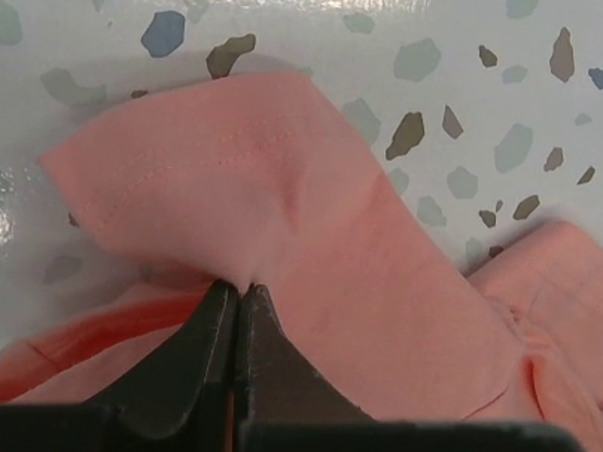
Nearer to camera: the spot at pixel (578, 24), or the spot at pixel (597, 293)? The spot at pixel (578, 24).
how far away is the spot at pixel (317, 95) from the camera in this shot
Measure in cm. 19.5 centimetres.
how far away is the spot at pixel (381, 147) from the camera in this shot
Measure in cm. 21.6 centimetres.
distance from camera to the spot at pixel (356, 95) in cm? 20.6 centimetres.
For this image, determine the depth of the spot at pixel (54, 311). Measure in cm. 19.2 centimetres.
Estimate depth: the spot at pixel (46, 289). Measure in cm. 18.9 centimetres.
